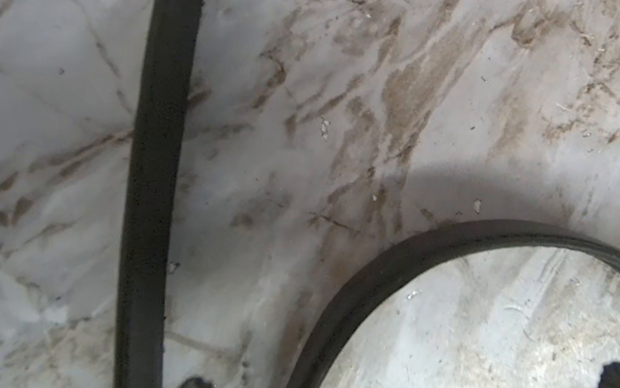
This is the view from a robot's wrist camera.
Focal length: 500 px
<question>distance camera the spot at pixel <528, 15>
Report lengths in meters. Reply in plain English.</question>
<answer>Along the camera's viewing axis, the spot at pixel <528, 15> is 0.162 m out.</answer>
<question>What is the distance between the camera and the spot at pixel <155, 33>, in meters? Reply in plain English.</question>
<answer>The distance between the lens and the spot at pixel <155, 33> is 0.163 m.</answer>
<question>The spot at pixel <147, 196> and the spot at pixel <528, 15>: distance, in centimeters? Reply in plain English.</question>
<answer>The distance of the spot at pixel <147, 196> from the spot at pixel <528, 15> is about 13.8 cm.</answer>
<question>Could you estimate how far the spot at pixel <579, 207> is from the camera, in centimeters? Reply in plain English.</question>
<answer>Measured from the camera, the spot at pixel <579, 207> is 16.8 cm away.</answer>
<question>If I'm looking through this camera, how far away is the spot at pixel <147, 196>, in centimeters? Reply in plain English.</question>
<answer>The spot at pixel <147, 196> sits 16.6 cm from the camera.</answer>
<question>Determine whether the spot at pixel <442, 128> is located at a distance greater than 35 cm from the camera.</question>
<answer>No.</answer>
